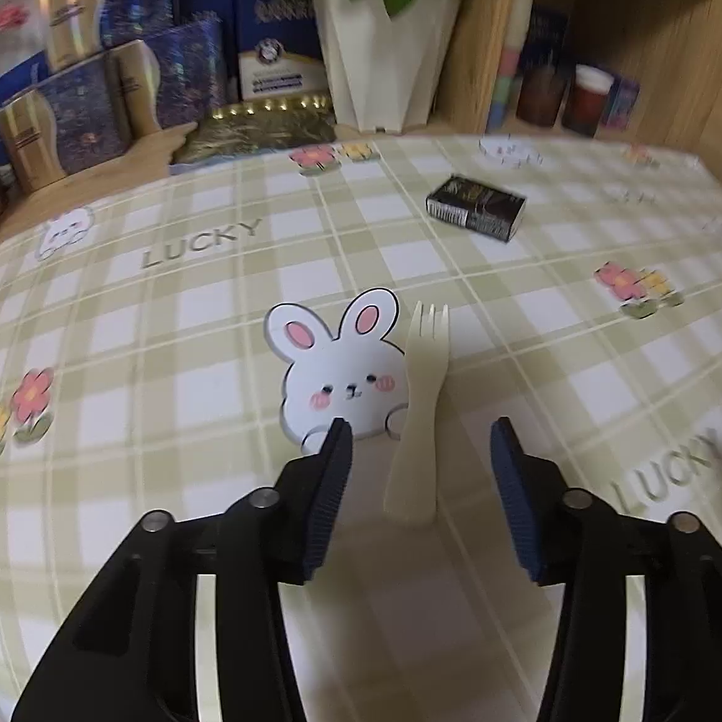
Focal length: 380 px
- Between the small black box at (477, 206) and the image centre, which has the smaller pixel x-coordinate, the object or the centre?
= the centre
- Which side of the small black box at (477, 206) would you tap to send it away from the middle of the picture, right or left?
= left
